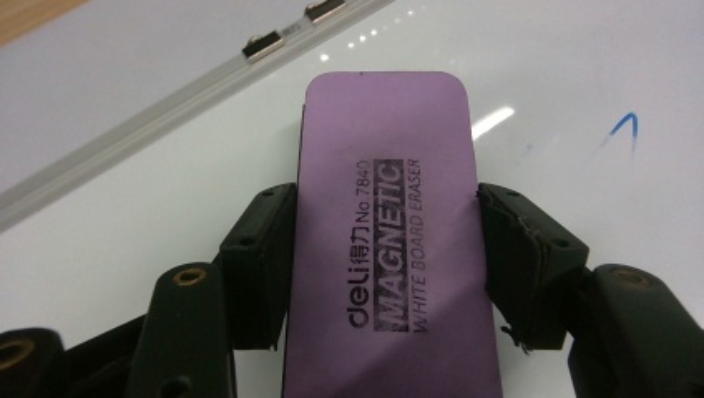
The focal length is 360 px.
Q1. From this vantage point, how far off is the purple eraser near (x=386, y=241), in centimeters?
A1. 8.5 centimeters

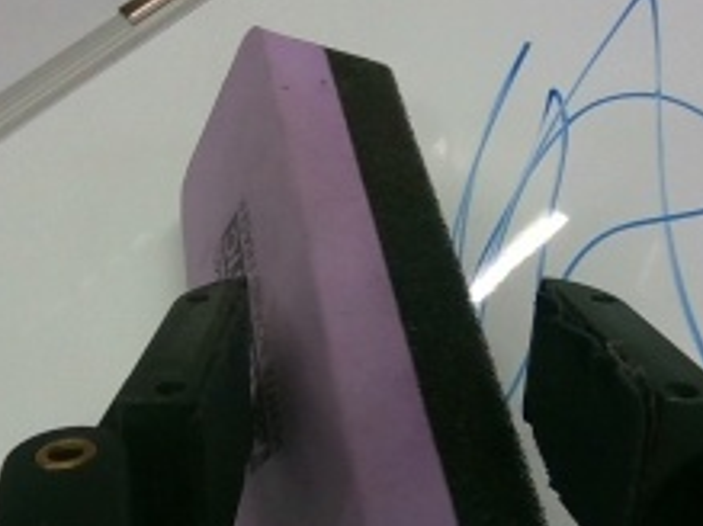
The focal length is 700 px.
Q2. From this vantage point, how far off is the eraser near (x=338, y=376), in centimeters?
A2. 8.7 centimeters

